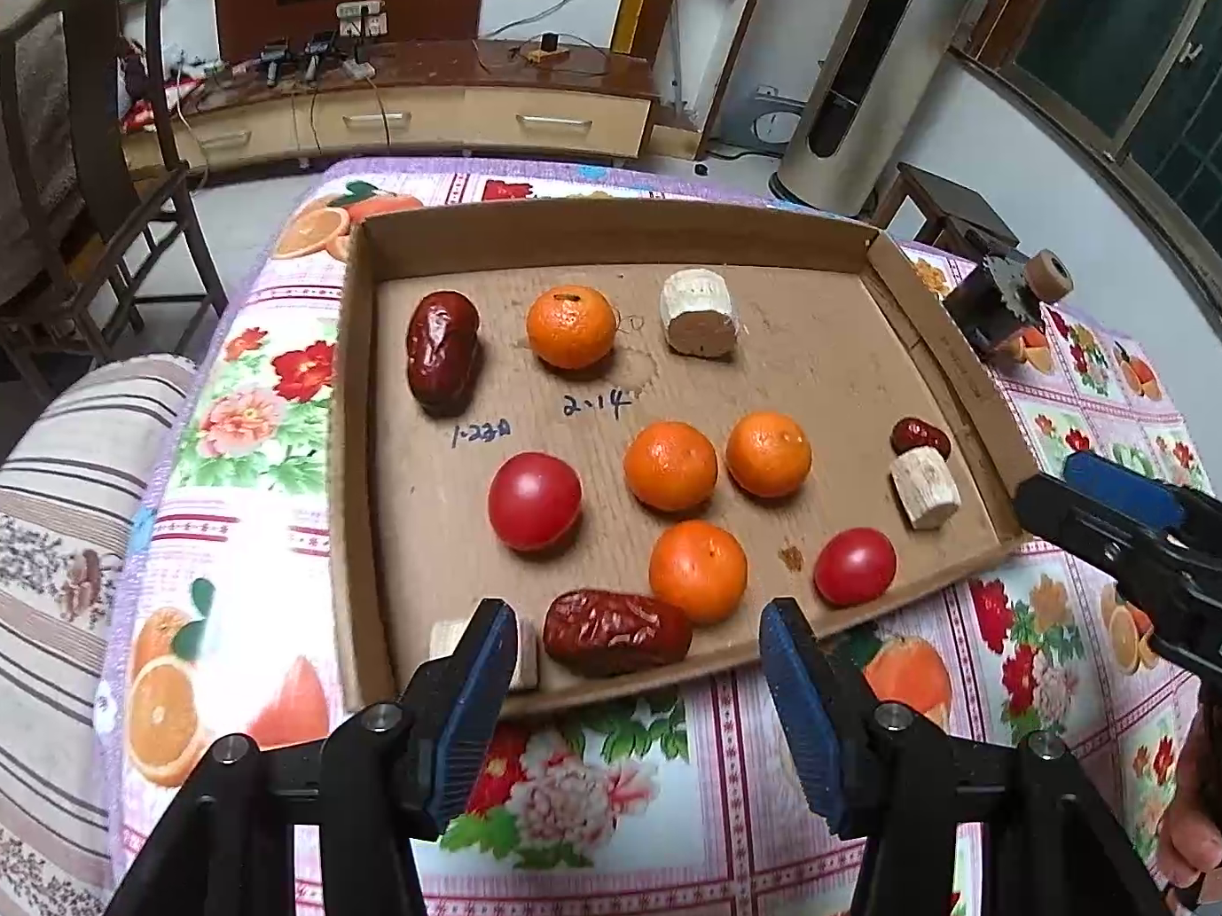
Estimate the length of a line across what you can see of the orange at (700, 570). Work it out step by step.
Physical span ≈ 3.4 cm
Opposite edges: (658, 539), (741, 601)
Span in pixels = √((741 − 658)² + (601 − 539)²) = 104 px
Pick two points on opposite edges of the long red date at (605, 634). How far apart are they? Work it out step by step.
Physical span ≈ 4.4 cm
Opposite edges: (542, 628), (690, 642)
Span in pixels = √((690 − 542)² + (642 − 628)²) = 149 px
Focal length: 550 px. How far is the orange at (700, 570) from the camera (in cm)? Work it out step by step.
Depth = focal length × physical span / span in pixels = 550 × 3.4 / 104 = 18.0 cm
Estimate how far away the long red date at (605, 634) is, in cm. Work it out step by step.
Depth = focal length × physical span / span in pixels = 550 × 4.4 / 149 = 16.2 cm
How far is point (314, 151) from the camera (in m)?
1.344
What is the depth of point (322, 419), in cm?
19.2
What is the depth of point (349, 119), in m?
1.283
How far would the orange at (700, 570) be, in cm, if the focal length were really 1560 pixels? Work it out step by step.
Depth = focal length × physical span / span in pixels = 1560 × 3.4 / 104 = 51.0 cm
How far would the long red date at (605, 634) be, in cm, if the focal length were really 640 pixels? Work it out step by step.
Depth = focal length × physical span / span in pixels = 640 × 4.4 / 149 = 18.9 cm
